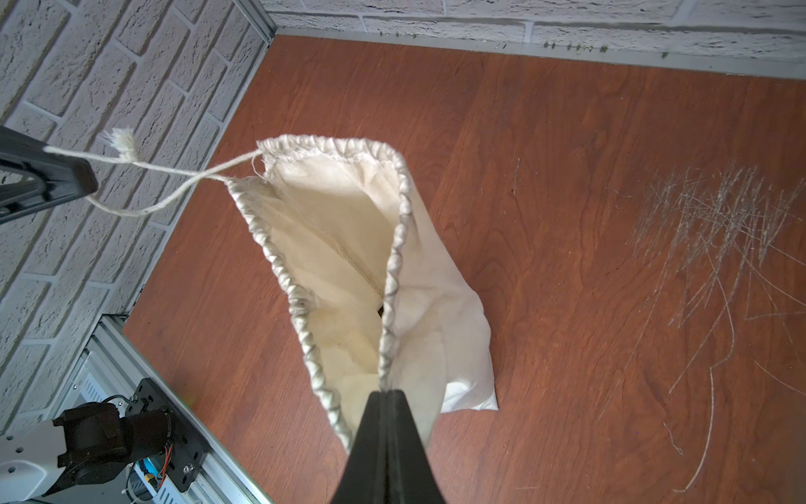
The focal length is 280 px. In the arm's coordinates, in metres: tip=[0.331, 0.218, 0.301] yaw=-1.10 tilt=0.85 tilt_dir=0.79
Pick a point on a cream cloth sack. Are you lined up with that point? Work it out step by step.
Cream cloth sack: pixel (334, 184)
Where the gripper would land if it went straight down: (398, 404)
Gap right in the picture: about -0.031 m
Gap up in the picture: about 0.087 m
Picture right, in the arm's axes = (cos(yaw), sin(yaw)) = (cos(-1.10), sin(-1.10)) = (0.454, -0.891)
Picture up, in the arm's axes = (-sin(yaw), cos(yaw)) = (0.891, 0.454)
Move = gap right * picture right + gap up * picture up = -0.031 * (0.454, -0.891) + 0.087 * (0.891, 0.454) = (0.063, 0.067) m
New position = tip + move = (0.331, 0.218) + (0.063, 0.067) = (0.394, 0.285) m
Distance to move = sqrt(0.063^2 + 0.067^2) = 0.092 m
Lined up (within 0.02 m)? 0.092 >= 0.02, so no
